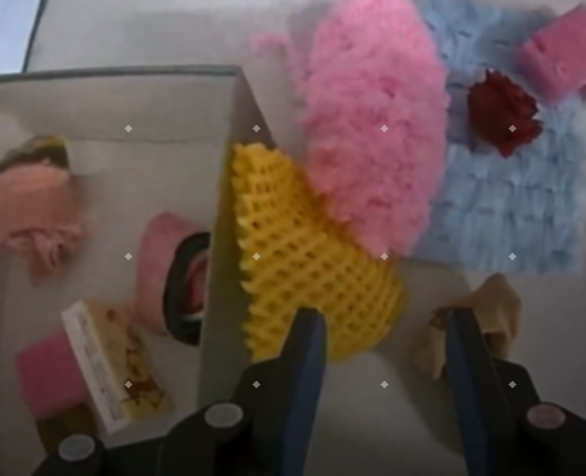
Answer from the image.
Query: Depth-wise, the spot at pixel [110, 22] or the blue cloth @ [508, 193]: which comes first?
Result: the blue cloth @ [508, 193]
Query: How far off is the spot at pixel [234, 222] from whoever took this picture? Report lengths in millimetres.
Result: 215mm
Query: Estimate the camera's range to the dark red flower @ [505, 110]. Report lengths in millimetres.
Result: 256mm
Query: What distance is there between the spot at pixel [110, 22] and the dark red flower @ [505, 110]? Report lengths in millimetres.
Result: 316mm
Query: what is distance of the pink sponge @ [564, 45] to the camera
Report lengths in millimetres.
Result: 270mm
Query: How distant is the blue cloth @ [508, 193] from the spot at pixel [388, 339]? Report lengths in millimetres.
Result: 117mm
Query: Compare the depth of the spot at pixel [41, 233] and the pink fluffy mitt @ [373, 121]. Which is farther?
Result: the spot at pixel [41, 233]
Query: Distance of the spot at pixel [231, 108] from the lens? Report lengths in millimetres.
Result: 221mm
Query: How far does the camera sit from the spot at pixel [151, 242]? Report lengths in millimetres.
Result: 291mm
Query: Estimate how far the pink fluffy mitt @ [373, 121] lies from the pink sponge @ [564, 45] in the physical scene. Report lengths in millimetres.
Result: 154mm
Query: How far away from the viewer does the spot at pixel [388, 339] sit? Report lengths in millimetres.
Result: 285mm
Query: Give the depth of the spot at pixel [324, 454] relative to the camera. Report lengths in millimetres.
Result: 278mm
